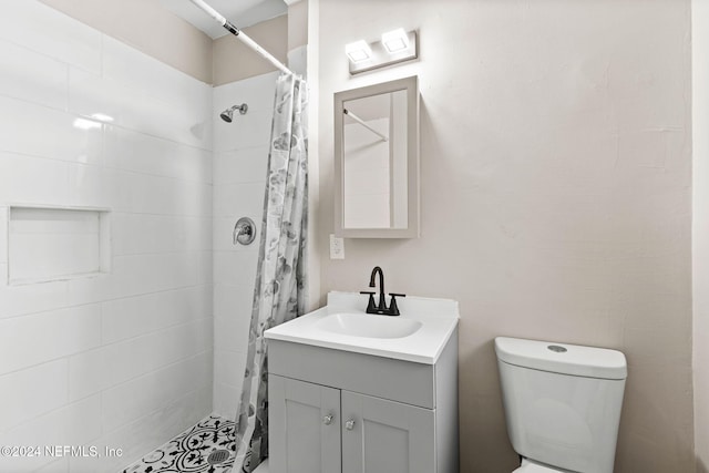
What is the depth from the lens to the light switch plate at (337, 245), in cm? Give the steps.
Edge pixels: (333, 233), (334, 259)
Physical size parallel to the image plane ~ 13.6 cm
Size in pixels = sqrt((334 - 333)**2 + (259 - 233)**2) = 26 px
Focal length ~ 330 px
Distance = focal length * physical size / size in pixels = 330 * 13.6 / 26 = 172.6 cm
